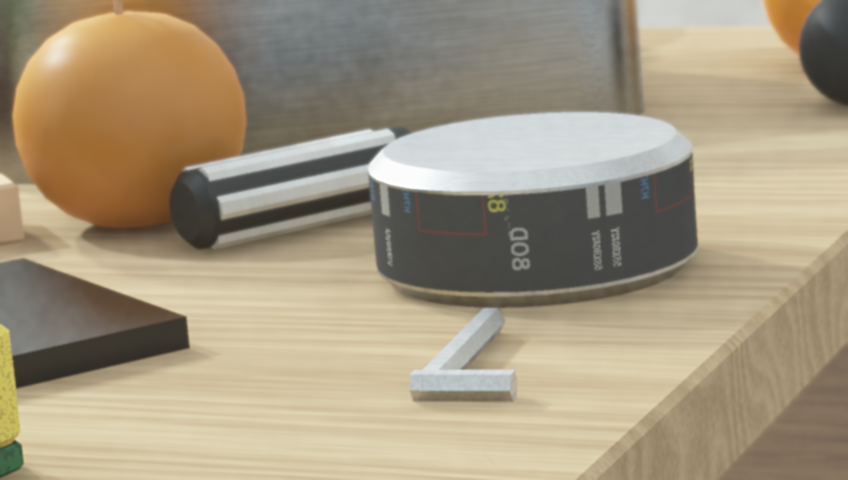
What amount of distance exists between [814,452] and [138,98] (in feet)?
8.856

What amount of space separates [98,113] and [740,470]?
263.9cm

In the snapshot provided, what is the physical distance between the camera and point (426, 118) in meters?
0.908

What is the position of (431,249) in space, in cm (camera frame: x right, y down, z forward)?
(0.2, 0.2, 69.0)

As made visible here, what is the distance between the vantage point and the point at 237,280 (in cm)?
74.1

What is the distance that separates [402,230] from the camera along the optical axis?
2.286ft

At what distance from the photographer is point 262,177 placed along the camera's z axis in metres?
0.777

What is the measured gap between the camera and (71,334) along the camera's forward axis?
2.178ft

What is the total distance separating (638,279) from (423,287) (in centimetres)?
5.4

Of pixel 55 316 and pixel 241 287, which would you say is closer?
pixel 55 316

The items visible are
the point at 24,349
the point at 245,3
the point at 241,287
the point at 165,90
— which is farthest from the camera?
the point at 245,3

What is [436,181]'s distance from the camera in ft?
2.252

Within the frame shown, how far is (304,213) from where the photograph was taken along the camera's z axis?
786 millimetres

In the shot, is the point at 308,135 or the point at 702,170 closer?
the point at 702,170

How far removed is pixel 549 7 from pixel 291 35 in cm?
8.6

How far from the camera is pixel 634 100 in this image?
92.6 centimetres

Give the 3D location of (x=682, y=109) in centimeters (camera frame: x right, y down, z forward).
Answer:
(8.8, -4.5, 93.5)

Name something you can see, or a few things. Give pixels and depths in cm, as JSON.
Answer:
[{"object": "screwdriver", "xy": [277, 190], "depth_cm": 77.7}, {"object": "can", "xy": [534, 209], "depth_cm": 67.8}]
